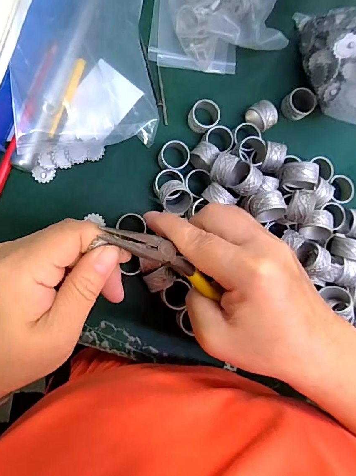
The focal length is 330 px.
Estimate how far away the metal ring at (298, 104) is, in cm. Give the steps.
Edge pixels: (283, 116), (313, 92)
Actual span ≈ 3.8 cm
Apparent span = √((313 − 283)² + (116 − 92)²) = 38 px
Distance = focal length × actual span / apparent span = 330 × 3.8 / 38 = 33.0 cm
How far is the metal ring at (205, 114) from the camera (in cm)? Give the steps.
Edge pixels: (203, 98), (203, 133)
Actual span ≈ 3.4 cm
Apparent span = 133 − 98 = 35 px
Distance = focal length × actual span / apparent span = 330 × 3.4 / 35 = 32.1 cm
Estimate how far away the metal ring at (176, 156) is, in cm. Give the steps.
Edge pixels: (158, 155), (190, 155)
Actual span ≈ 3.1 cm
Apparent span = 190 − 158 = 32 px
Distance = focal length × actual span / apparent span = 330 × 3.1 / 32 = 32.0 cm
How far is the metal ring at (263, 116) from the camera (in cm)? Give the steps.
Edge pixels: (246, 122), (270, 101)
Actual span ≈ 3.0 cm
Apparent span = √((270 − 246)² + (122 − 101)²) = 32 px
Distance = focal length × actual span / apparent span = 330 × 3.0 / 32 = 30.9 cm
